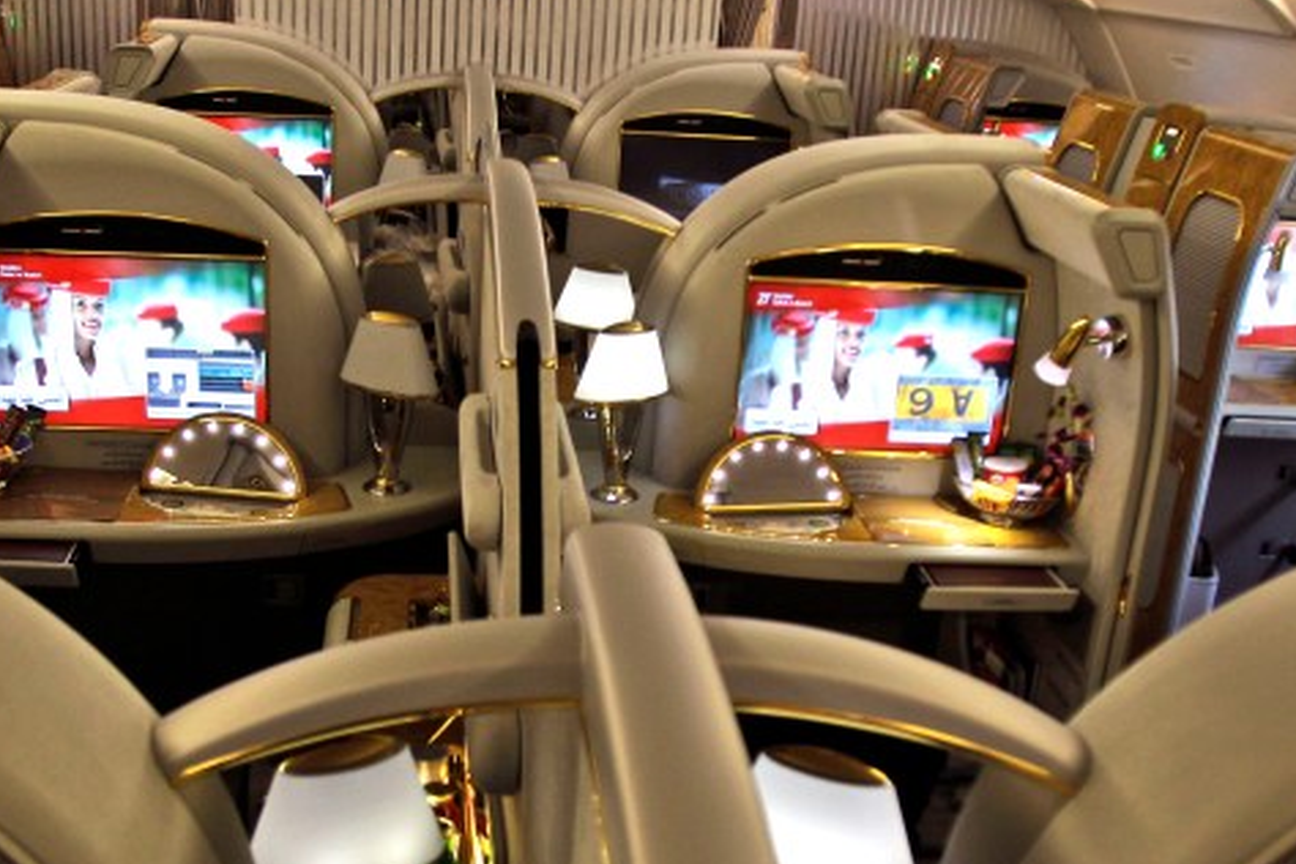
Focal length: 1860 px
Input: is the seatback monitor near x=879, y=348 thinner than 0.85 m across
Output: Yes
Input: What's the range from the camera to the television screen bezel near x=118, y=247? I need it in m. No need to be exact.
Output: 3.44 m
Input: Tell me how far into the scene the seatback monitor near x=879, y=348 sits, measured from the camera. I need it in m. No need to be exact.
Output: 3.57 m
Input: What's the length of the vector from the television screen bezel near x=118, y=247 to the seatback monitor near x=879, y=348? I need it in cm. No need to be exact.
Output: 144 cm
